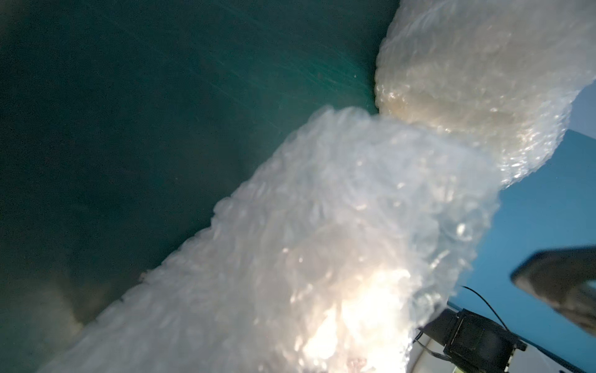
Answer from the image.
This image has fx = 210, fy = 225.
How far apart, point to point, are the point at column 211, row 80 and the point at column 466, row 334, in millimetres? Roughly 493 millimetres
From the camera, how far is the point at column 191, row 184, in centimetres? Roughly 10.0 centimetres
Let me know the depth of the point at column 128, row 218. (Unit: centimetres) Roughly 8.8 centimetres
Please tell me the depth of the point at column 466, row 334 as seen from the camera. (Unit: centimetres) Roughly 34.7 centimetres
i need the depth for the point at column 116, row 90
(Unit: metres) Roughly 0.075 metres
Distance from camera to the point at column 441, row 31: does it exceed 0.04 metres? Yes
